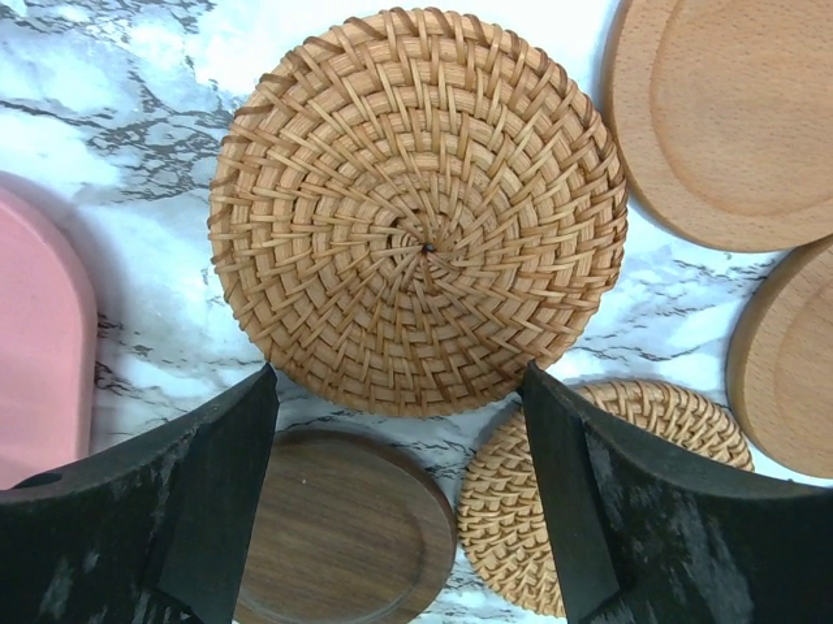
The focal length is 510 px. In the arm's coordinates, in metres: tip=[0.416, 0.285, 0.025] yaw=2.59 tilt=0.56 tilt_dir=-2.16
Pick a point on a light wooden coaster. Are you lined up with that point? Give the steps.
Light wooden coaster: pixel (719, 104)
Spot straight below the gripper: (399, 382)
Offset right in the image ≈ 0.081 m
Offset up in the image ≈ 0.074 m
Image right, in the arm's axes = (cos(yaw), sin(yaw)) = (cos(2.59), sin(2.59)) = (-0.852, 0.524)
Image up, in the arm's axes = (-sin(yaw), cos(yaw)) = (-0.524, -0.852)
Move = offset right × image right + offset up × image up = 0.081 × (-0.852, 0.524) + 0.074 × (-0.524, -0.852) = (-0.108, -0.021) m
Target = tip + move = (0.416, 0.285) + (-0.108, -0.021) = (0.308, 0.264) m
Distance to move = √((-0.108)² + (-0.021)²) = 0.110 m
Lined up (within 0.02 m)? 0.110 ≥ 0.02, so no
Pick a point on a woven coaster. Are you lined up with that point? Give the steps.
Woven coaster: pixel (418, 226)
Spot straight below the gripper: (399, 382)
Offset right in the image ≈ 0.006 m
Offset up in the image ≈ 0.045 m
Image right, in the arm's axes = (cos(yaw), sin(yaw)) = (cos(2.59), sin(2.59)) = (-0.852, 0.524)
Image up, in the arm's axes = (-sin(yaw), cos(yaw)) = (-0.524, -0.852)
Move = offset right × image right + offset up × image up = 0.006 × (-0.852, 0.524) + 0.045 × (-0.524, -0.852) = (-0.029, -0.035) m
Target = tip + move = (0.416, 0.285) + (-0.029, -0.035) = (0.387, 0.250) m
Distance to move = √((-0.029)² + (-0.035)²) = 0.045 m
Lined up (within 0.02 m)? 0.045 ≥ 0.02, so no
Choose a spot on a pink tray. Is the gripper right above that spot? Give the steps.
Pink tray: pixel (47, 302)
Spot straight below the gripper: (399, 382)
Offset right in the image ≈ -0.097 m
Offset up in the image ≈ 0.026 m
Image right, in the arm's axes = (cos(yaw), sin(yaw)) = (cos(2.59), sin(2.59)) = (-0.852, 0.524)
Image up, in the arm's axes = (-sin(yaw), cos(yaw)) = (-0.524, -0.852)
Move = offset right × image right + offset up × image up = -0.097 × (-0.852, 0.524) + 0.026 × (-0.524, -0.852) = (0.069, -0.073) m
Target = tip + move = (0.416, 0.285) + (0.069, -0.073) = (0.485, 0.212) m
Distance to move = √(0.069² + (-0.073)²) = 0.100 m
Lined up (within 0.02 m)? 0.100 ≥ 0.02, so no
